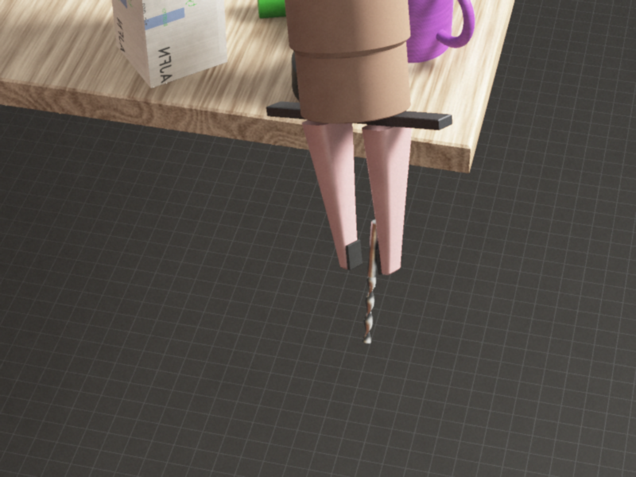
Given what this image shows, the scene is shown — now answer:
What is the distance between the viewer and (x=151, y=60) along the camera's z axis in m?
1.371

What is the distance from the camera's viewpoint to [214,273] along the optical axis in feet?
7.621

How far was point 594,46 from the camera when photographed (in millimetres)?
2706

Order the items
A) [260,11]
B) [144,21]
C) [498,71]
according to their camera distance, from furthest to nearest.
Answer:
[498,71], [260,11], [144,21]

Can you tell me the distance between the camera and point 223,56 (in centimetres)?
141.0

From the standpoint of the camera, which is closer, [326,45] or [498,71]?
[326,45]

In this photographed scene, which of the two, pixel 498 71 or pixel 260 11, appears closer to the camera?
pixel 260 11

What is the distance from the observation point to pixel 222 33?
4.571ft

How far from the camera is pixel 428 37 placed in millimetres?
1398

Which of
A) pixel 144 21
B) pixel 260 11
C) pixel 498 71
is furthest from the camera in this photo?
pixel 498 71

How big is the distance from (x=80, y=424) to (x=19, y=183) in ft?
1.621

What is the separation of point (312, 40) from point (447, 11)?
1.768 feet

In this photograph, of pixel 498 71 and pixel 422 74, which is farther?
pixel 498 71

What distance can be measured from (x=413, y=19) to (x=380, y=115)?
50.9 cm

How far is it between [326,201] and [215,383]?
126.1 cm

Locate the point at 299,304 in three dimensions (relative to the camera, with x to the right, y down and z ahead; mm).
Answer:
(-26, 91, 2278)

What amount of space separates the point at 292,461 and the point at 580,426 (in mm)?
374

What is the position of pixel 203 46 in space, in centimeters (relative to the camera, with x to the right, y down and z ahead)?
(-9.7, -16.2, 139.1)

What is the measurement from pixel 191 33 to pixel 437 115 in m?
0.529

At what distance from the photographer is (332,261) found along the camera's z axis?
234.0 centimetres

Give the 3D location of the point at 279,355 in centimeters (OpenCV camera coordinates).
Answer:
(-5.2, 15.7, 220.7)

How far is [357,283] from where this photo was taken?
2.306 metres

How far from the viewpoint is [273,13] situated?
1.450 meters
